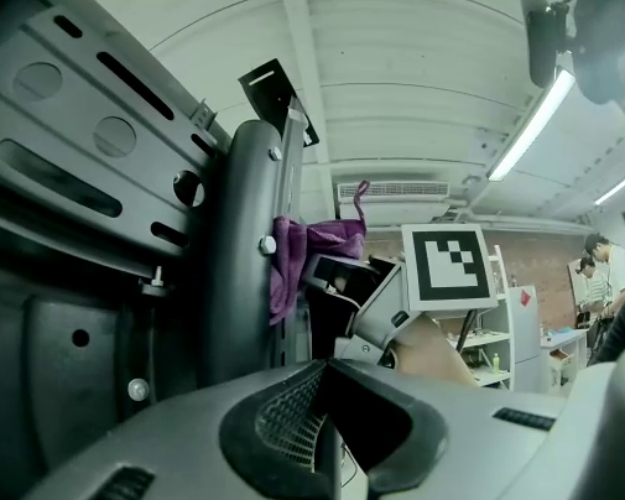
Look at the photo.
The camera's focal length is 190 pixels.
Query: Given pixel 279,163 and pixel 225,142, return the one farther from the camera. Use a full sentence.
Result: Given pixel 279,163 and pixel 225,142, the farther one from the lens is pixel 225,142.
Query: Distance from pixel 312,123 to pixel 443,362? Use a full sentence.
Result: The 3D distance between pixel 443,362 and pixel 312,123 comes to 162.6 cm.
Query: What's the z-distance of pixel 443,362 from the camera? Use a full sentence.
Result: The range from the camera to pixel 443,362 is 11.6 cm.
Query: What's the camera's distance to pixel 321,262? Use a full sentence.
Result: The range from the camera to pixel 321,262 is 15.8 cm.
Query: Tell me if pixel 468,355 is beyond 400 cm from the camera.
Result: no
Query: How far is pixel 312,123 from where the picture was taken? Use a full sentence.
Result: Pixel 312,123 is at a depth of 132.9 cm.
